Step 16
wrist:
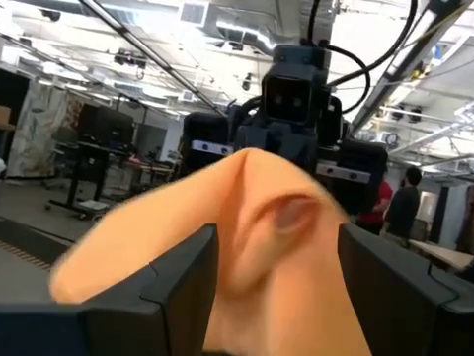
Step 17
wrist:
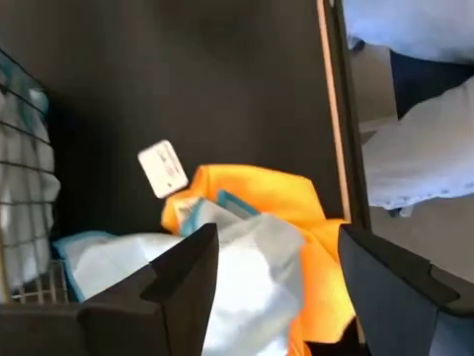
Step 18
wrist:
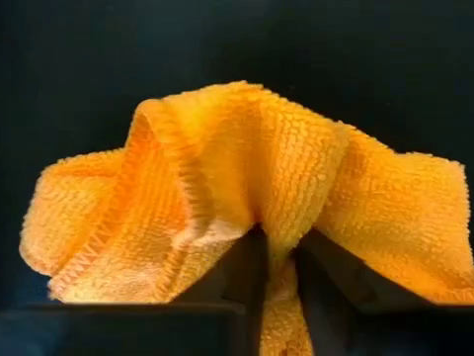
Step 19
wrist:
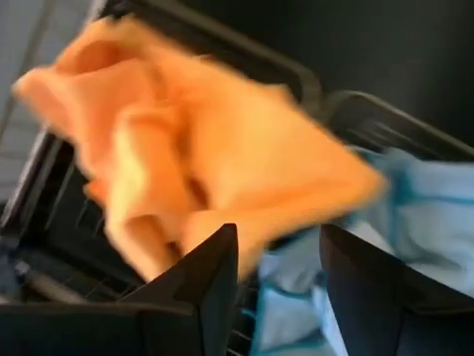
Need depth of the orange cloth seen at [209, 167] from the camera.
0.24 m
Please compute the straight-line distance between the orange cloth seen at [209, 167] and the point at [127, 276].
0.23 m
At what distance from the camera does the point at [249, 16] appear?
0.35 m
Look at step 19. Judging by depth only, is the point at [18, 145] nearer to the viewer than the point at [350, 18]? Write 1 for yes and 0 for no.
0
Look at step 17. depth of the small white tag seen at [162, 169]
0.32 m
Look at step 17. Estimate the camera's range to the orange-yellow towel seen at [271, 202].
0.31 m
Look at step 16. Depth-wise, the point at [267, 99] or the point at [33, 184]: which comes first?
The point at [267, 99]
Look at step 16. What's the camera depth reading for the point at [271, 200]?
0.16 m
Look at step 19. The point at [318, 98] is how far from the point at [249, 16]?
0.12 m
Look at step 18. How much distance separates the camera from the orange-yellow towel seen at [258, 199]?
0.09 m
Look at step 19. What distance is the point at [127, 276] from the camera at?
0.39 m
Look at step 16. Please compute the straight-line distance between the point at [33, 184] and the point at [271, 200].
5.87 m
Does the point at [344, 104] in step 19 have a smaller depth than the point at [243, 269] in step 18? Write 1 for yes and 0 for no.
0
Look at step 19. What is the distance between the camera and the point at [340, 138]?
0.35 m
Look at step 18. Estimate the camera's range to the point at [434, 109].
0.09 m
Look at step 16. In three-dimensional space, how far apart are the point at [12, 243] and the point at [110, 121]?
2.02 m
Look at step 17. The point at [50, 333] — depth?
0.04 m
